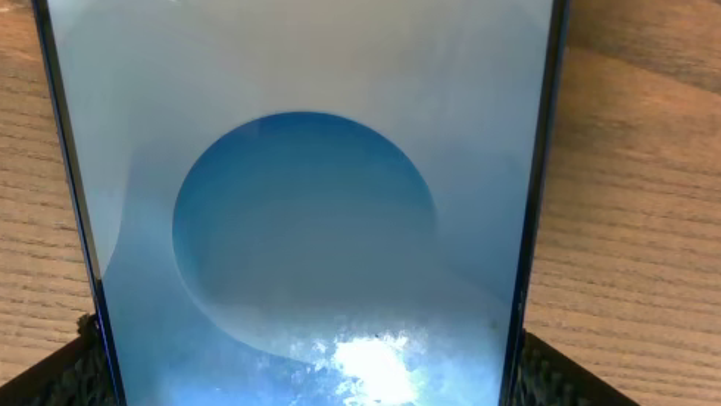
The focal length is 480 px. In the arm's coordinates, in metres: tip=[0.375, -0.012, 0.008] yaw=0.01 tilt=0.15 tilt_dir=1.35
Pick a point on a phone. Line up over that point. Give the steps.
Phone: pixel (302, 71)
Where the gripper would land: (309, 361)
Gap right in the image ≈ -0.001 m
Gap up in the image ≈ 0.056 m
Image right, in the arm's axes = (cos(yaw), sin(yaw)) = (cos(0.01), sin(0.01)) = (1.000, 0.010)
Image up, in the arm's axes = (-sin(yaw), cos(yaw)) = (-0.010, 1.000)
Move = gap right * image right + gap up * image up = -0.001 * (1.000, 0.010) + 0.056 * (-0.010, 1.000) = (-0.002, 0.056) m
New position = tip + move = (0.375, -0.012) + (-0.002, 0.056) = (0.373, 0.044) m
Distance to move = sqrt((-0.002)^2 + 0.056^2) = 0.056 m
Lined up before moving (within 0.02 m)? 0.056 >= 0.02, so no
